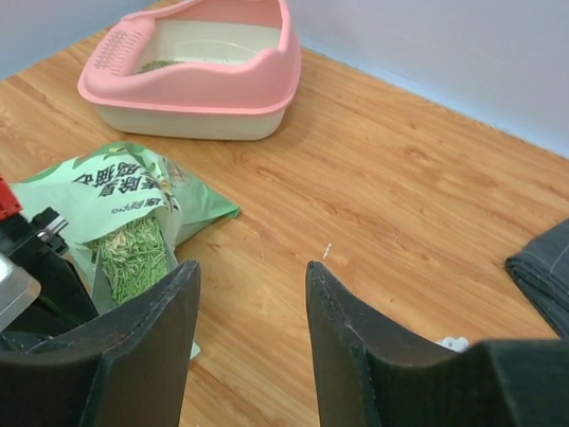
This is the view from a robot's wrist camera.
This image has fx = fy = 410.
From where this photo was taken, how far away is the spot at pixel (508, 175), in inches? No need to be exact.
27 in

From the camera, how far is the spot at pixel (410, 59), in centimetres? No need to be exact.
80 cm

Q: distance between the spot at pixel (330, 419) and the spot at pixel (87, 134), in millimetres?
730 mm

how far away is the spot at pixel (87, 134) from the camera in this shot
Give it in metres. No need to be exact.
0.71 m

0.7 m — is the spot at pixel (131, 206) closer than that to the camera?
yes

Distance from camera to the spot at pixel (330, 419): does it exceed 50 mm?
yes

